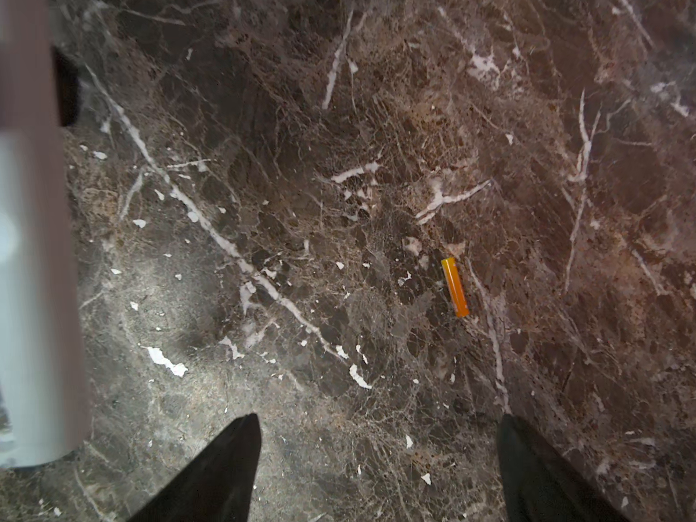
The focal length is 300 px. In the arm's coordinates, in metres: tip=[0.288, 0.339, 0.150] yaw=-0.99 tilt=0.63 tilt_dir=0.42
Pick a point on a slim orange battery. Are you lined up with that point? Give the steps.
Slim orange battery: pixel (455, 286)
Going straight down, the gripper lands at: (352, 362)
Error right in the image: about 0.077 m
Error up in the image: about 0.052 m
Image right, in the arm's axes = (cos(yaw), sin(yaw)) = (cos(-0.99), sin(-0.99)) = (0.549, -0.836)
Image up, in the arm's axes = (-sin(yaw), cos(yaw)) = (0.836, 0.549)
Move = error right * image right + error up * image up = 0.077 * (0.549, -0.836) + 0.052 * (0.836, 0.549) = (0.086, -0.036) m
Goal = tip + move = (0.288, 0.339) + (0.086, -0.036) = (0.374, 0.303) m
Length of the move = sqrt(0.086^2 + (-0.036)^2) = 0.093 m
Lined up (within 0.02 m)? 0.093 >= 0.02, so no
